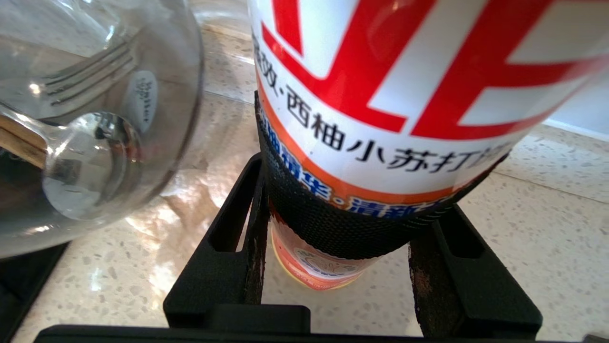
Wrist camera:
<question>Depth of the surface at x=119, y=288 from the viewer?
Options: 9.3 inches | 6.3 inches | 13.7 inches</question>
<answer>6.3 inches</answer>
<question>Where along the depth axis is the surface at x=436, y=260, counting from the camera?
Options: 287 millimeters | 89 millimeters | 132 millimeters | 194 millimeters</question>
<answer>89 millimeters</answer>
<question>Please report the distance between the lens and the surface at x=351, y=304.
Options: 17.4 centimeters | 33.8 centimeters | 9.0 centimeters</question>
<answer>17.4 centimeters</answer>
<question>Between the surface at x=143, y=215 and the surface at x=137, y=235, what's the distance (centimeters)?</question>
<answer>1.1 centimeters</answer>
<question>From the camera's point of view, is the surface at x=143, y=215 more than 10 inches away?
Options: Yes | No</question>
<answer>No</answer>
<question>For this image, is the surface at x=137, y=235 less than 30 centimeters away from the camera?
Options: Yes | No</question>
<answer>Yes</answer>
